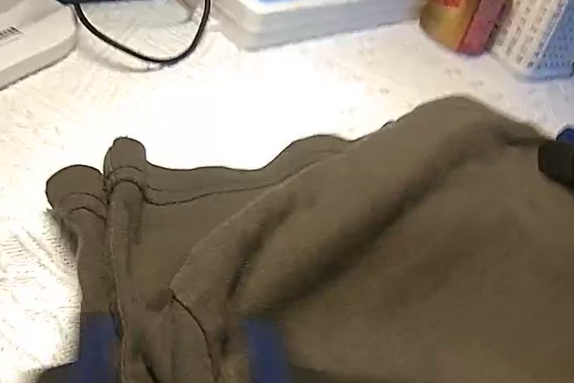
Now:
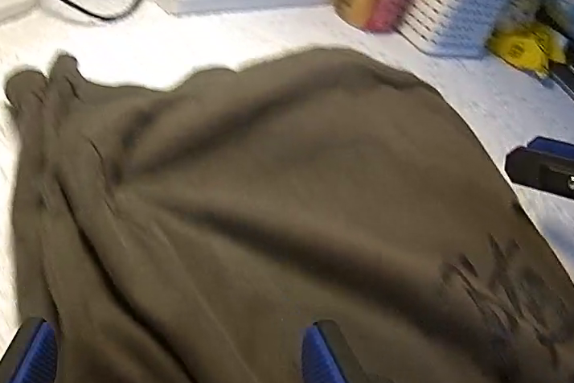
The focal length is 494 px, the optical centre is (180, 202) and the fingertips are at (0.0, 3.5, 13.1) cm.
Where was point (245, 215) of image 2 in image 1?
[384, 371]
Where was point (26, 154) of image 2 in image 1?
[89, 303]
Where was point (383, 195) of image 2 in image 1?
[527, 308]
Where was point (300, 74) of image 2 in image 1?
[426, 146]
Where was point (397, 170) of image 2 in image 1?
[534, 265]
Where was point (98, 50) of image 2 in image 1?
[157, 104]
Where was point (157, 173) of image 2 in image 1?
[270, 320]
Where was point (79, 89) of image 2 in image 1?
[150, 189]
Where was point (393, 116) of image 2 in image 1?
[525, 190]
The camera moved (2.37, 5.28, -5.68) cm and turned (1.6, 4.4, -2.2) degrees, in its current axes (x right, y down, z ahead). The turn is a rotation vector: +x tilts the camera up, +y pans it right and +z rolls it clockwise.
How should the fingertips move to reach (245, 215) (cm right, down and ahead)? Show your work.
Match in image 1: (384, 371)
Lens distortion: too large to triangulate
Estimated depth ≈ 18.7 cm
Right of the camera = (x - centre x) * depth / focal length = (245 - 180) * 18.7 / 494 = 2.5 cm
Down from the camera = (y - centre y) * depth / focal length = (215 - 202) * 18.7 / 494 = 0.5 cm
From the fingertips = (right, down, depth) - fingertips = (2.5, 0.5, 18.7) - (0.0, 3.5, 13.1) = (2.5, -3.0, 5.6) cm
Would the fingertips close on that exact spot? no
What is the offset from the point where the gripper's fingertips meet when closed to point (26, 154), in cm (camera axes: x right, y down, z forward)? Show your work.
Match in image 1: (89, 303)
Lens distortion: small
Without the rotation = (89, 303) rotated by (-1.6, -4.4, 2.2) degrees = (44, 315)
Shift in y = 315 - 154 = 161 px
Pixels from centre = 315 - 202 = 113 px
Depth = (focal length * move down - pixels from centre * move ahead) / shift = (494 * 5.28 - 113 * (-5.68)) / 161 = (2608.32 - (-641.84)) / 161 = 3250.16 / 161 = 20.2 cm
Right of the camera ≈ -6.5 cm
Down from the camera ≈ -2.1 cm
From the fingertips = (right, down, depth) - fingertips = (-6.5, -2.1, 20.2) - (0.0, 3.5, 13.1) = (-6.5, -5.6, 7.1) cm
Would the fingertips close on that exact spot? no
